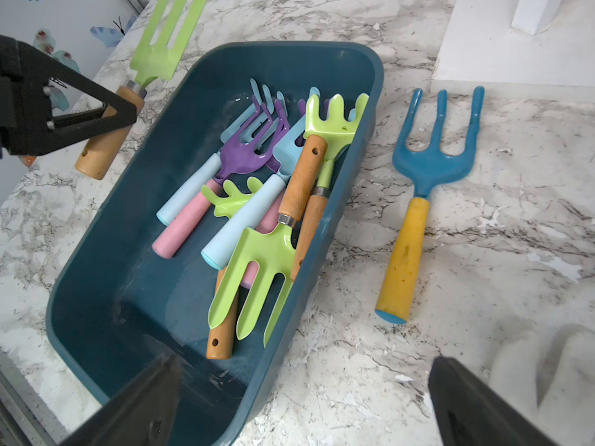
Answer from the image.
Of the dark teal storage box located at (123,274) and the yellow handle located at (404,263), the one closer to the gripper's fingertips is the yellow handle.
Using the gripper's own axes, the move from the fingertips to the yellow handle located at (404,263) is 0.084 m to the right, 0.039 m down and 0.120 m forward.
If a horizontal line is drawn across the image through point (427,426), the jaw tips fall above it.
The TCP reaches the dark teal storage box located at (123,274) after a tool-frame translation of 0.205 m to the left, 0.109 m down and 0.196 m forward.
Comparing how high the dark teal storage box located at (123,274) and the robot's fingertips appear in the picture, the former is higher.
